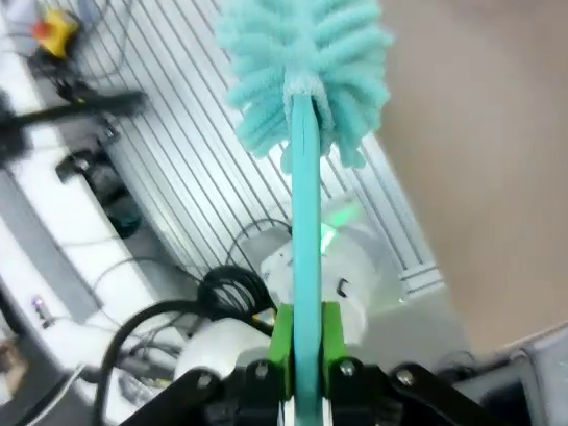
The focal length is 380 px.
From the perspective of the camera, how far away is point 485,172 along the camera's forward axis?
1.332 feet

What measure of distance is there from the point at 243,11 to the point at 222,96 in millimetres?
527

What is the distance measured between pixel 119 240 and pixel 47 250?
24.0cm

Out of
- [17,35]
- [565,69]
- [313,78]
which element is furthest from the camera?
[17,35]

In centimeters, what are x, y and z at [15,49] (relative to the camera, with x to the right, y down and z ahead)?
(-56.0, -34.2, 58.7)

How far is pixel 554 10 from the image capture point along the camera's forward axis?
0.308 metres

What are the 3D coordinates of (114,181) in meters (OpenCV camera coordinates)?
(-0.357, -0.066, 0.736)

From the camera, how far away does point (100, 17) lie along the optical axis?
61.6 centimetres

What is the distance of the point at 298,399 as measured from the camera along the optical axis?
11.5 cm

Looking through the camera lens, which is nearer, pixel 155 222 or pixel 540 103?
pixel 540 103

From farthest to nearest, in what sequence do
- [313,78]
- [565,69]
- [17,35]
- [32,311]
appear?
[32,311] > [17,35] > [565,69] > [313,78]

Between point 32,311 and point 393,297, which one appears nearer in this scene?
point 393,297

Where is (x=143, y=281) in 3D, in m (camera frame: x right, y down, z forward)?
(-0.276, 0.135, 0.695)

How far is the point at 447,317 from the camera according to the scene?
2.120 feet

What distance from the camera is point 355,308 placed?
0.484 m

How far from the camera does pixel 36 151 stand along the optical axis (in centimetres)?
66.1

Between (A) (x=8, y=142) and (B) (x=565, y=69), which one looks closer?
(B) (x=565, y=69)

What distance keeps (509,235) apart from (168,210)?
611 mm

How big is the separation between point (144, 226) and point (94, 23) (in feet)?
1.448

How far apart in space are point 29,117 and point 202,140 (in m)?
0.341

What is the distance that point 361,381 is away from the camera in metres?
0.097

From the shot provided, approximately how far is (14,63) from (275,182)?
612 mm

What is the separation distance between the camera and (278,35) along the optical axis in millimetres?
114
